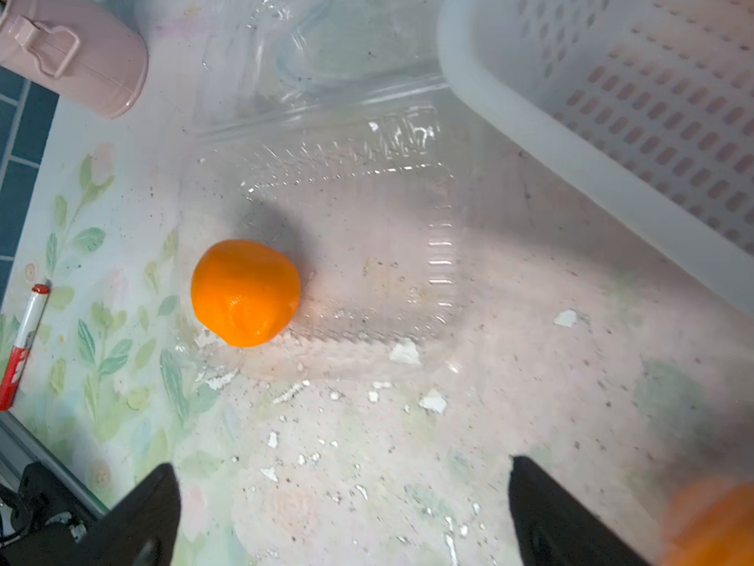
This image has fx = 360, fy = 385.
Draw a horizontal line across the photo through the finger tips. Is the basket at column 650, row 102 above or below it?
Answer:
Above.
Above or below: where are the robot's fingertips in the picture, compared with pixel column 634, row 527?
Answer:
Above.
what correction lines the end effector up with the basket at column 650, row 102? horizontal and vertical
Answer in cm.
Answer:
18.3 centimetres right; 7.4 centimetres up.
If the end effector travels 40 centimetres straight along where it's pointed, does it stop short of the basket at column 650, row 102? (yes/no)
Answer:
No.
